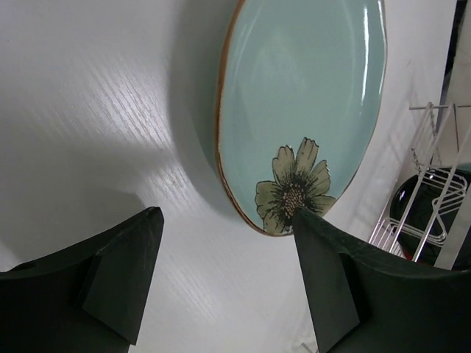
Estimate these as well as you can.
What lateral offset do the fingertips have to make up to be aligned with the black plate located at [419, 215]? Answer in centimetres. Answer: Approximately 27.6 centimetres right.
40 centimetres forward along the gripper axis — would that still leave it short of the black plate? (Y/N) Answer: N
